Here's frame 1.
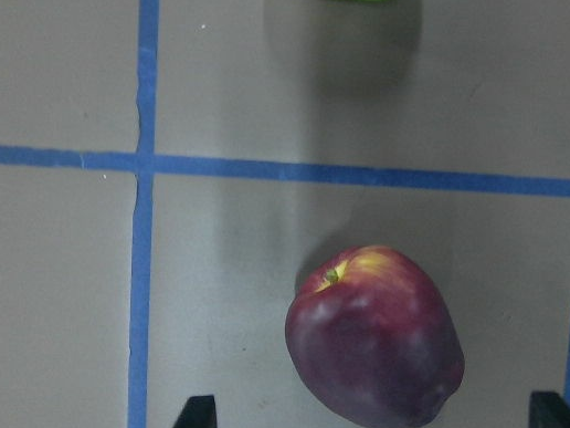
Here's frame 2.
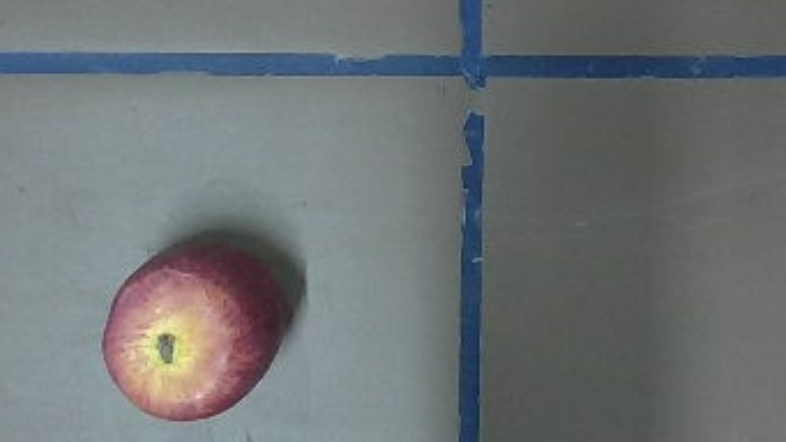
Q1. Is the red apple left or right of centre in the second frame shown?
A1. left

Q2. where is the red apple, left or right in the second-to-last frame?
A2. right

